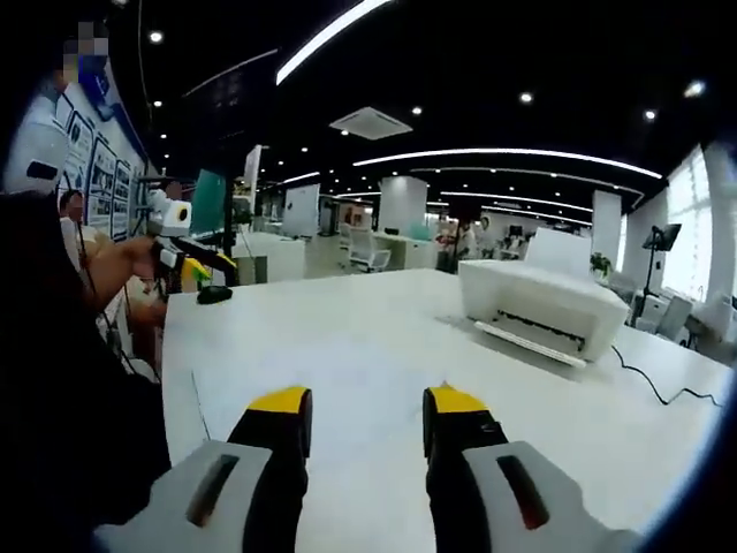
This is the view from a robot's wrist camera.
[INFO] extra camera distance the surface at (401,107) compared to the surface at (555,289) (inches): 94.7
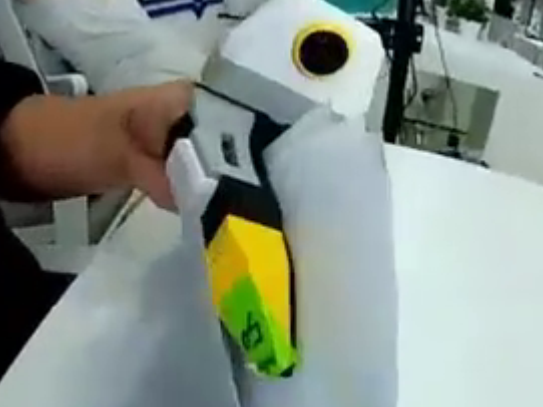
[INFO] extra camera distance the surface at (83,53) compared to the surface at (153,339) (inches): 40.1
